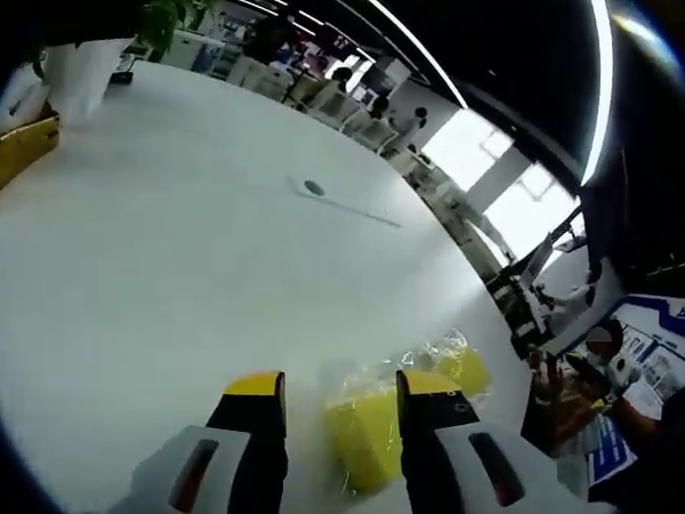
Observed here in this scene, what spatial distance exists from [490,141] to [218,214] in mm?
5827

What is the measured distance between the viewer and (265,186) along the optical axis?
31.6 centimetres

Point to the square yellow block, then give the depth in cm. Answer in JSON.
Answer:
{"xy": [367, 438], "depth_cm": 12.5}

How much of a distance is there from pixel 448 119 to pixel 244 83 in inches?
193.10

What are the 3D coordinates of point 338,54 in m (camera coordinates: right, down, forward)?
(-0.052, -2.668, 2.354)

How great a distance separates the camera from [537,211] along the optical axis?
3.543m

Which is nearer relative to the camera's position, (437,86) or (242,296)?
(242,296)

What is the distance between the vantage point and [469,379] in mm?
246

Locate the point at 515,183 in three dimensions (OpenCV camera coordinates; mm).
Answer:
(3536, -1522, 3858)

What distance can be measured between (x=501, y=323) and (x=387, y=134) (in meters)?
2.764

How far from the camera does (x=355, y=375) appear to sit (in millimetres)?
203

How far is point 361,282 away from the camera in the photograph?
1.009ft

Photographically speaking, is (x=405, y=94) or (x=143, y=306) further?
(x=405, y=94)

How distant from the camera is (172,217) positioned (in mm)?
186

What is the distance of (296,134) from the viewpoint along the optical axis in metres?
0.568

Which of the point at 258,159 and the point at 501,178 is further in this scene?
the point at 501,178

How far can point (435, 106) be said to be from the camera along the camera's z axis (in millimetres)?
5004

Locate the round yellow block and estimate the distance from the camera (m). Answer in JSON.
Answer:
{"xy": [458, 362], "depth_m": 0.258}

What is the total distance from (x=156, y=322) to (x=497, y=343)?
26.61 inches
